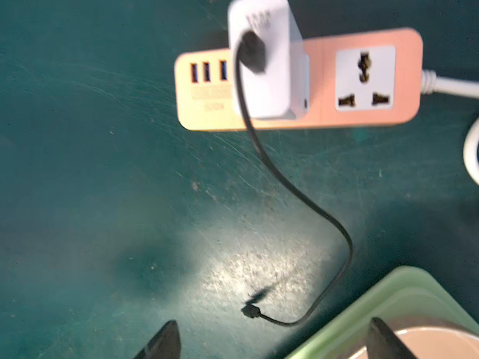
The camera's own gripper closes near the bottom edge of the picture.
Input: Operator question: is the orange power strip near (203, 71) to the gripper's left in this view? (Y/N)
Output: Y
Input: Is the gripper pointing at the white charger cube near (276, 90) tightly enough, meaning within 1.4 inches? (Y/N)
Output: N
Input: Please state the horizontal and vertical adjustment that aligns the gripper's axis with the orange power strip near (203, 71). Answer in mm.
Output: 46 millimeters left; 75 millimeters up
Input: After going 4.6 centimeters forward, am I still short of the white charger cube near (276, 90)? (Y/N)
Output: Y
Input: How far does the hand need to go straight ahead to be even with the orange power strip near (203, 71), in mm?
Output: approximately 134 millimeters
